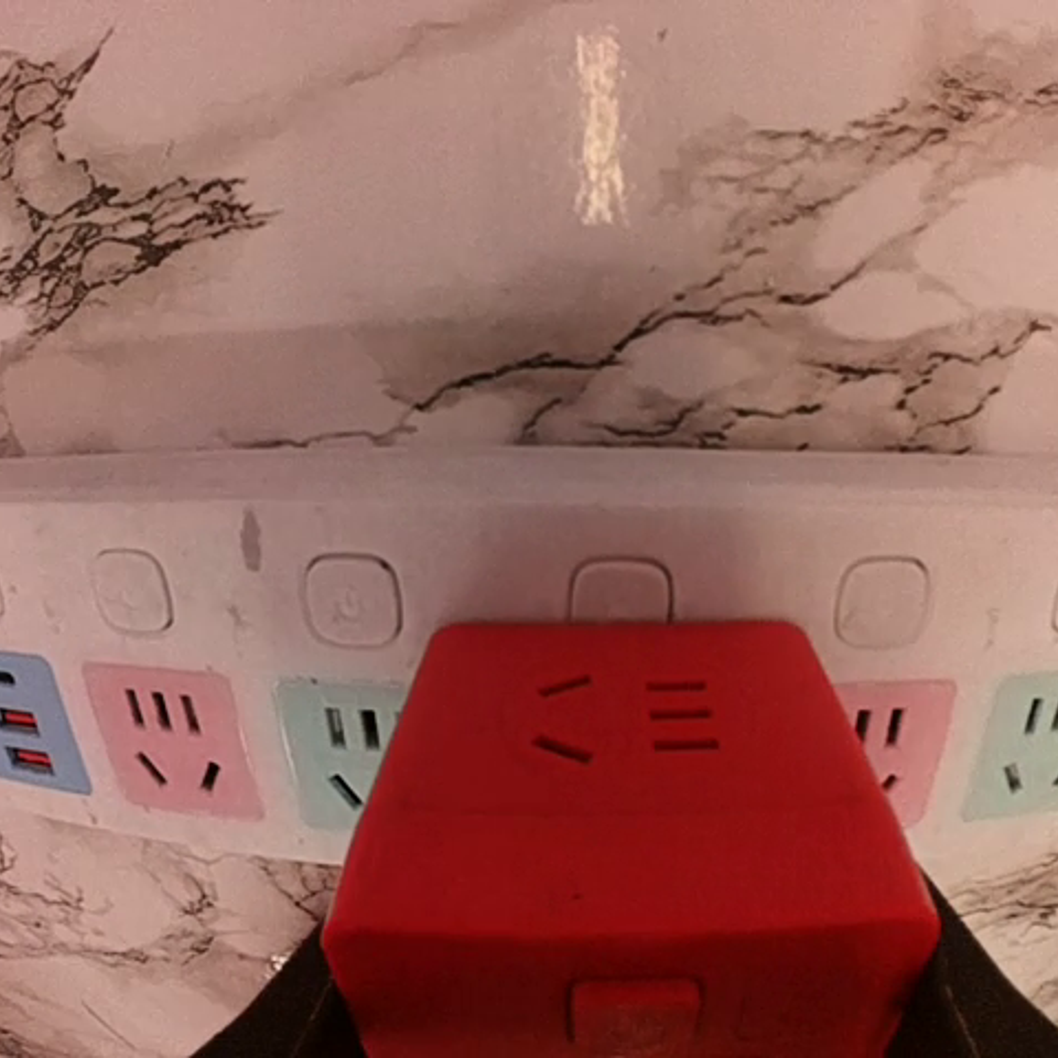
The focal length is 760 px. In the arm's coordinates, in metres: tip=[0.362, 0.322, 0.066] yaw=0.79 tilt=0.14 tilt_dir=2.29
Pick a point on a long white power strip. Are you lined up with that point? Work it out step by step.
Long white power strip: at (170, 644)
Going straight down, the gripper lands at: (602, 683)
Offset right in the image ≈ -0.075 m
Offset up in the image ≈ 0.023 m
Image right, in the arm's axes = (cos(yaw), sin(yaw)) = (cos(0.79), sin(0.79)) = (0.704, 0.710)
Image up, in the arm's axes = (-sin(yaw), cos(yaw)) = (-0.710, 0.704)
Move = offset right × image right + offset up × image up = -0.075 × (0.704, 0.710) + 0.023 × (-0.710, 0.704) = (-0.069, -0.037) m
Goal = tip + move = (0.362, 0.322) + (-0.069, -0.037) = (0.293, 0.285) m
Distance to move = √((-0.069)² + (-0.037)²) = 0.078 m
Lined up (within 0.02 m)? 0.078 ≥ 0.02, so no
